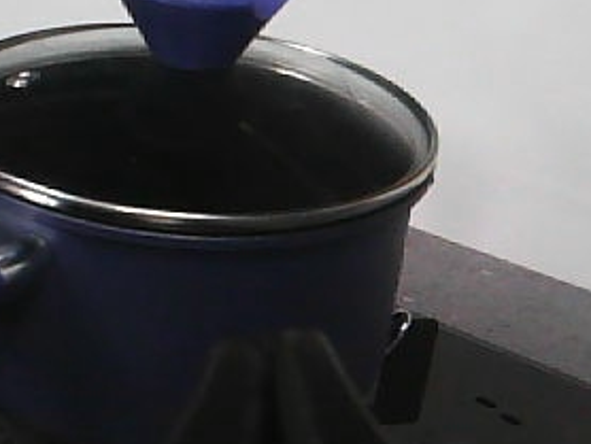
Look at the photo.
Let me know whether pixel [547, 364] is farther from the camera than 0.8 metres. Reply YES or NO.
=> NO.
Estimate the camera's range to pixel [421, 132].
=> 35.6 centimetres.
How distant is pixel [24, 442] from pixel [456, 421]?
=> 19.5 centimetres.
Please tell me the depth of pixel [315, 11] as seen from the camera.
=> 60.7 centimetres.
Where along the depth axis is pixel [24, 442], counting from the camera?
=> 35.8 centimetres.
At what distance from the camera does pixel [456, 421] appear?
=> 46.8 centimetres.
